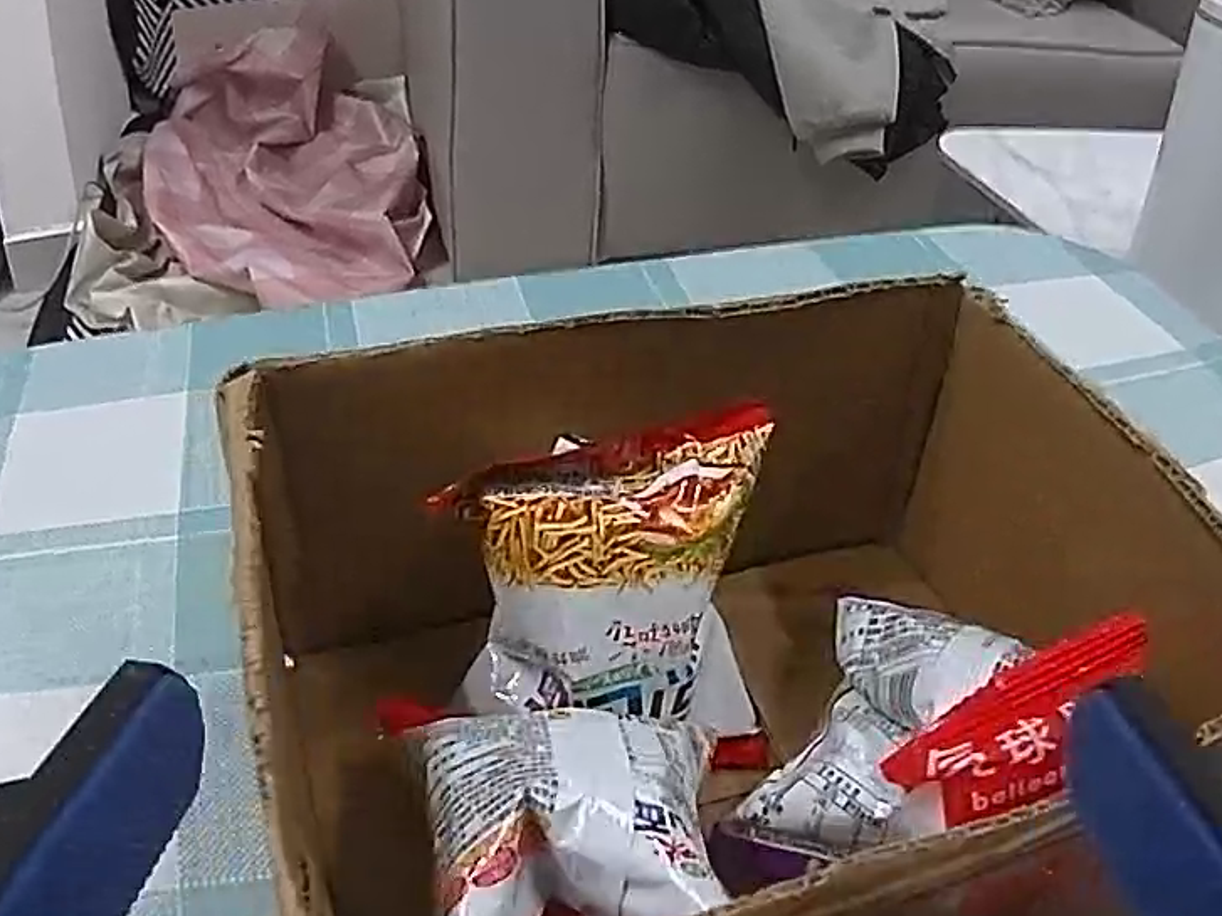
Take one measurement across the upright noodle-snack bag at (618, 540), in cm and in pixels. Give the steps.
Real span ~ 8.1 cm
Opposite edges: (451, 492), (722, 571)
Span in the image = sqrt((722 - 451)**2 + (571 - 492)**2) = 282 px
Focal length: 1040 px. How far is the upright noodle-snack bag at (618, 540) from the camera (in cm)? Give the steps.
Depth = focal length * real span / span in the image = 1040 * 8.1 / 282 = 29.9 cm
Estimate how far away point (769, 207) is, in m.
1.878
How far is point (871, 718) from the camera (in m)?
0.269
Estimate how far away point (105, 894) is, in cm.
8.1
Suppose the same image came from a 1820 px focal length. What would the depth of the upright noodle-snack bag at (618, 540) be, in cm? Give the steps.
Depth = focal length * real span / span in the image = 1820 * 8.1 / 282 = 52.3 cm
